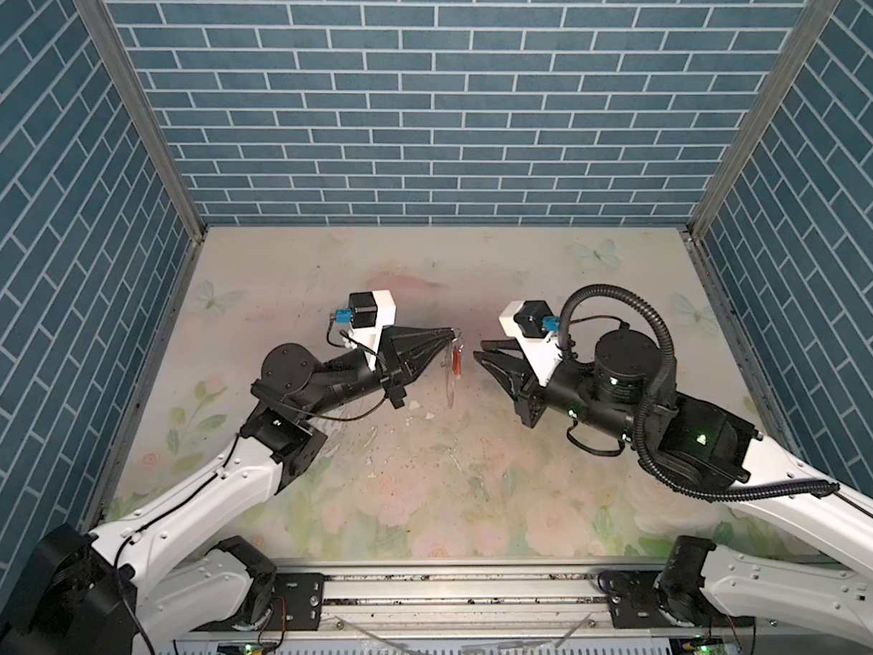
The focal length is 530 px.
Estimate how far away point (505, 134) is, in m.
1.078
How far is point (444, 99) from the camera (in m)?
1.013
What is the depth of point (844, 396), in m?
0.836
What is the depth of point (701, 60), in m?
0.958
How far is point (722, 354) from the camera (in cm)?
103.7
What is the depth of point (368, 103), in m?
1.027
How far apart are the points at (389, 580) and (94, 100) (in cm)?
91.8
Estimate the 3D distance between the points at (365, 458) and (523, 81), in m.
0.737
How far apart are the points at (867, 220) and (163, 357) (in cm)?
122.1
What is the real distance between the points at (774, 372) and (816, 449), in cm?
15.3
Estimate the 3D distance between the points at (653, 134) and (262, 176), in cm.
83.5
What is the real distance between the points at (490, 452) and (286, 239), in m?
0.660
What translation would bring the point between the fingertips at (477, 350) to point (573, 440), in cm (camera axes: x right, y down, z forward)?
9.7, 8.8, -7.7
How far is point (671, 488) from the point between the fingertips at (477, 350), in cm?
25.7
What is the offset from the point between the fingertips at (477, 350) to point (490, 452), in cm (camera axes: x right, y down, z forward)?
4.3, 20.9, 24.1
